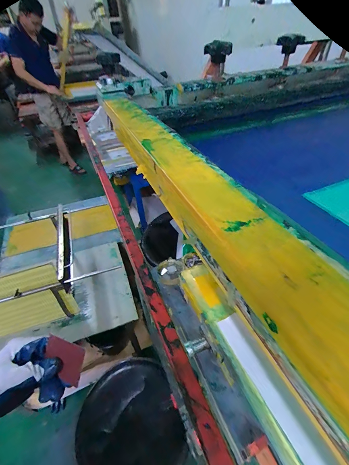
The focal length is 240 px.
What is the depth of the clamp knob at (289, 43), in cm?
42.0
